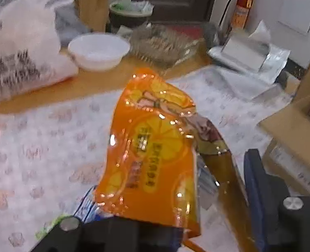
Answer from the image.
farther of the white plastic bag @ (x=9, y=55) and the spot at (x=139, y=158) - The white plastic bag @ (x=9, y=55)
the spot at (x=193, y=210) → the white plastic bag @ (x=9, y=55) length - 390 mm
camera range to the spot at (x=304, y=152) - 237 mm
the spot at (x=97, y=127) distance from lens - 403 mm
